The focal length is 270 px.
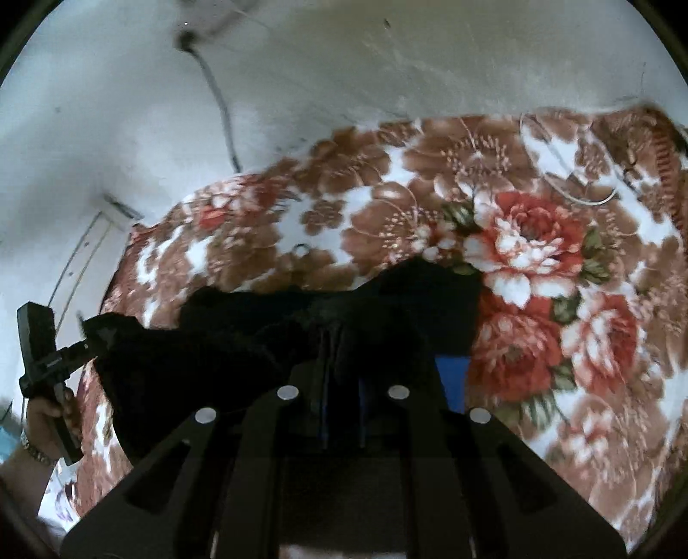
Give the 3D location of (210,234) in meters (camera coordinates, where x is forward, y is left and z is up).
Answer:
(0.565, 0.316, 0.104)

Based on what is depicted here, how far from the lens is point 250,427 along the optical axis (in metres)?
0.063

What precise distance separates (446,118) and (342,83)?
0.196 meters

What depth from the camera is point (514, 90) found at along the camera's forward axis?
0.299 meters

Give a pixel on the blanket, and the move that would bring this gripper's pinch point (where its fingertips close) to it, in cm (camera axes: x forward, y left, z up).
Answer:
(537, 241), offset (15.3, -25.7, 8.6)

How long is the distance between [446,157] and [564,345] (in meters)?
0.318

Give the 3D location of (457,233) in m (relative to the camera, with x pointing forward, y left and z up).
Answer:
(0.336, -0.155, 0.062)

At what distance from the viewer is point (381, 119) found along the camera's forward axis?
0.416 m

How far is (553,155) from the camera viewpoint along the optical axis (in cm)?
28.4

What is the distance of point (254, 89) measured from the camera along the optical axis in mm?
407

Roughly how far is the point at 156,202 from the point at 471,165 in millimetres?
997

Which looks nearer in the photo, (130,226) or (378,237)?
(378,237)

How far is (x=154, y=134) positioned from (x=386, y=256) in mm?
709

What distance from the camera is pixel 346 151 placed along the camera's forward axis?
0.459 meters

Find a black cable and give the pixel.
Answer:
(219, 98)

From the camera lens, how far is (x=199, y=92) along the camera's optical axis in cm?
40.8

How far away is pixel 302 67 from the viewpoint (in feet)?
1.185

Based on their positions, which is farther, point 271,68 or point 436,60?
point 271,68
